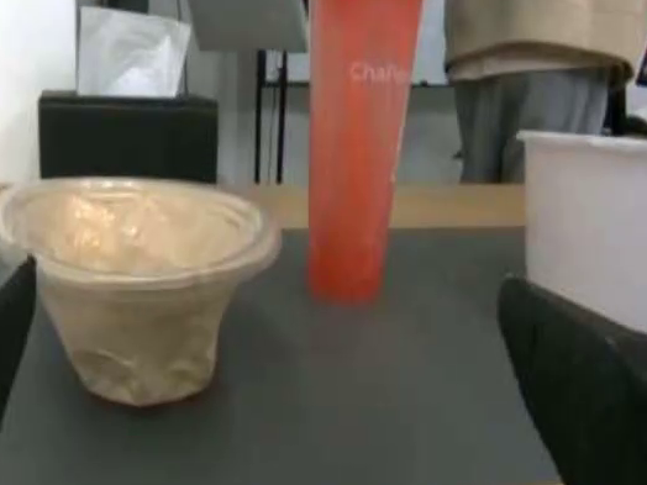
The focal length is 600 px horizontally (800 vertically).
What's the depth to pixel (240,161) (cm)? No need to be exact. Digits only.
294
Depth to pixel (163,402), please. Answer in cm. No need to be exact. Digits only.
30
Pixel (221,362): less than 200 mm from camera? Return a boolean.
false
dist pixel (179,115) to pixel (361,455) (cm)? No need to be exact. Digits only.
43
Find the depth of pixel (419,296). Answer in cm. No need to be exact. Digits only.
49
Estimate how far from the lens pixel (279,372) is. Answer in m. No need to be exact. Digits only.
0.35
